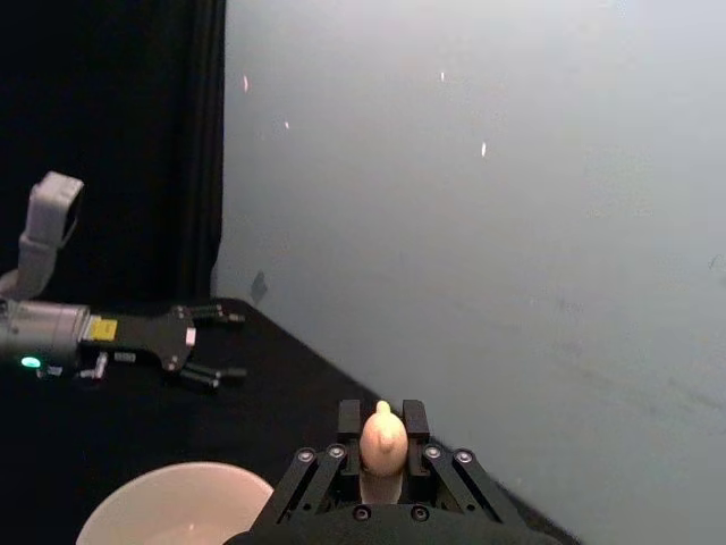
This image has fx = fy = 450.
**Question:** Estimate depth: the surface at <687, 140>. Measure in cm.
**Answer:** I'd say 35.7 cm.

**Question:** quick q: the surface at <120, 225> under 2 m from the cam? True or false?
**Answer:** true

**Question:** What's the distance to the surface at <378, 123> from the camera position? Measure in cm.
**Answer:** Close to 63.0 cm.

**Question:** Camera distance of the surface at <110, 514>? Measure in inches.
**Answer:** It's about 12.0 in away.

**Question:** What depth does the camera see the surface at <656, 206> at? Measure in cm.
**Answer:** Roughly 37.6 cm from the viewpoint.

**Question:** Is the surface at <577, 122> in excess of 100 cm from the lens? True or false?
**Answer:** false

